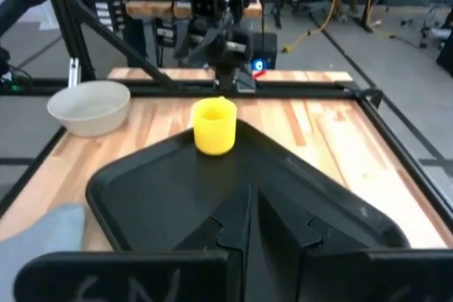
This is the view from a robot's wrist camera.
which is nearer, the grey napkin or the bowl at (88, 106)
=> The grey napkin
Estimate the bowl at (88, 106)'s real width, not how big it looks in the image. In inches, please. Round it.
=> 7 inches
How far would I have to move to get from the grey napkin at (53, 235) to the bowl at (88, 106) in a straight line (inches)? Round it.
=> 15 inches
